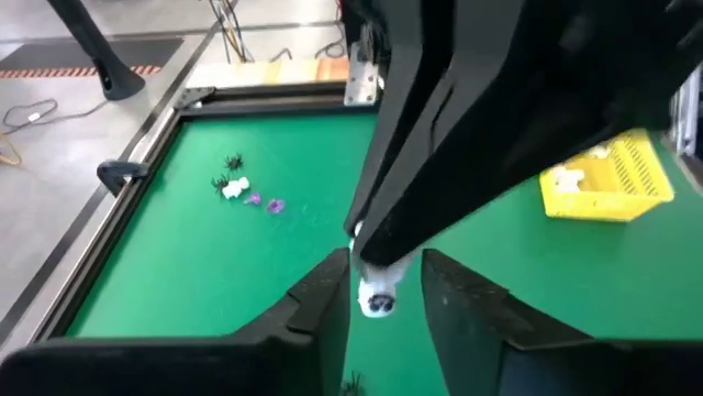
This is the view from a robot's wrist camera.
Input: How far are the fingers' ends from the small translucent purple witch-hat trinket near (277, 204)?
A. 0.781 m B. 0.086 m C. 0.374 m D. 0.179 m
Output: C. 0.374 m
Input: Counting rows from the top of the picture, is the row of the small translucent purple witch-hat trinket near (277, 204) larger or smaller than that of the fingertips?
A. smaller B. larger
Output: A. smaller
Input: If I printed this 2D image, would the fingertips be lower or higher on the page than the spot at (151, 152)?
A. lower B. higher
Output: A. lower
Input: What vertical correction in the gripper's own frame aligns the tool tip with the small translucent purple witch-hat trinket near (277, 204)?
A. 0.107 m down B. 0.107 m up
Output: A. 0.107 m down
